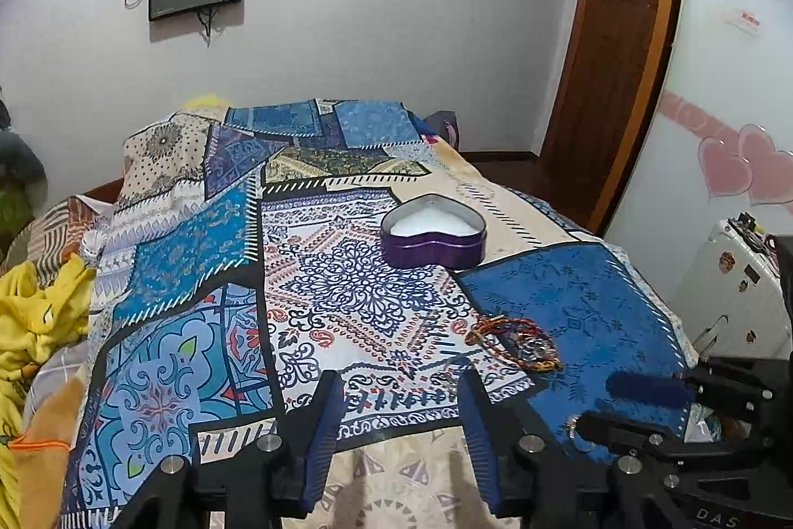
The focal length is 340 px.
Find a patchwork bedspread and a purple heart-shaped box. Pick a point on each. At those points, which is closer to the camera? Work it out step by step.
Patchwork bedspread: pixel (243, 279), depth ≈ 26.5 cm
Purple heart-shaped box: pixel (420, 242), depth ≈ 30.1 cm
Compare the depths: 26.5 < 30.1
Answer: patchwork bedspread
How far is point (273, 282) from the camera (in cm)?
27.8
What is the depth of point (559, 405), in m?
0.195
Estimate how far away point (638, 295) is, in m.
0.294
